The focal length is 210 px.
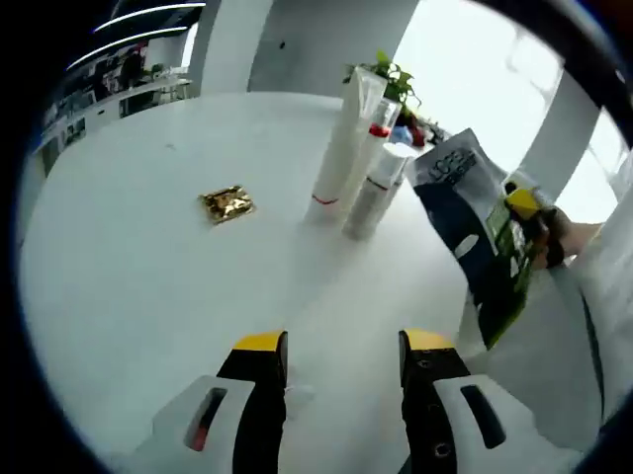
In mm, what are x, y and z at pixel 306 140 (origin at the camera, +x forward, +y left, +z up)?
(526, 86, 285)

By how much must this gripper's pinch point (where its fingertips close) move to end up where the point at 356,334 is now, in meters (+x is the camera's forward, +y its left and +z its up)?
(0.072, -0.022, -0.041)

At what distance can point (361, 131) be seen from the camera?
19.7 cm

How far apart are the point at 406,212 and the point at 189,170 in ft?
1.415

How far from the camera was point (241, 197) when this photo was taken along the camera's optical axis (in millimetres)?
268

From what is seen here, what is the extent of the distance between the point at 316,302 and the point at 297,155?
35.0 cm

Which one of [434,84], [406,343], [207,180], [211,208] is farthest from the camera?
[434,84]

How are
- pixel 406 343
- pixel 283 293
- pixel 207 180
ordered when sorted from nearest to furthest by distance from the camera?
pixel 406 343 → pixel 283 293 → pixel 207 180

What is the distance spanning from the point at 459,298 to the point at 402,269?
12.2cm

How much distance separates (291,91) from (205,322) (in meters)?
3.044

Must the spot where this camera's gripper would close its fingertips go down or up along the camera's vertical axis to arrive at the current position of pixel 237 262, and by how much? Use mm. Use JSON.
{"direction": "up", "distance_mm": 31}

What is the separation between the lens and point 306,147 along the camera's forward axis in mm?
487

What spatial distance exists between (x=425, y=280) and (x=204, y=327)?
293 mm

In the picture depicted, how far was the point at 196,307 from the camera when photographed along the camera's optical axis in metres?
0.149

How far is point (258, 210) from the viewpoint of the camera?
10.49 inches

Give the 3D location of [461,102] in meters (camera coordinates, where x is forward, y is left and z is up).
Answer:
(1.519, -1.292, 1.471)

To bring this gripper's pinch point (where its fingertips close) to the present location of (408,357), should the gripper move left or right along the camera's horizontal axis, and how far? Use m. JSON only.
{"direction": "right", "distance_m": 0.035}

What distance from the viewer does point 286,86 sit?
2223 mm

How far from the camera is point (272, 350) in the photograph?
86 millimetres

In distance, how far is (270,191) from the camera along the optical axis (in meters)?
0.307

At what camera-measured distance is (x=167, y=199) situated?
21.4 centimetres

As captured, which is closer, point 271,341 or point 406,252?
point 271,341

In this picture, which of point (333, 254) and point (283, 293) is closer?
point (283, 293)

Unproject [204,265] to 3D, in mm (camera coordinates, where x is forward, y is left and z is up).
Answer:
(182, 135, -22)

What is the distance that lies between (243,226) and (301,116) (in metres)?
0.720

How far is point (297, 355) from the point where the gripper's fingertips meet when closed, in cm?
6.6

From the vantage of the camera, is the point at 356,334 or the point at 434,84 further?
the point at 434,84
